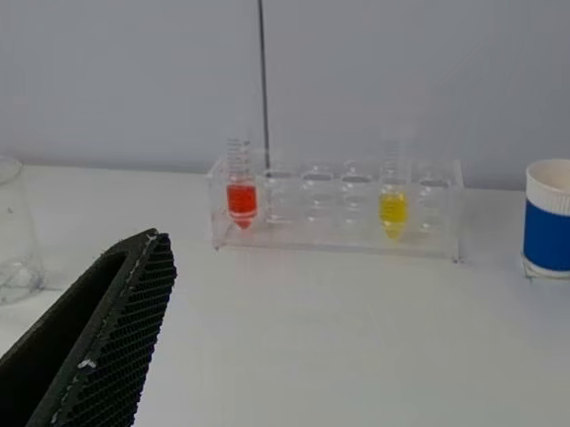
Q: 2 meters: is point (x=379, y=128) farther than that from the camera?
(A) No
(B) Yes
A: (A)
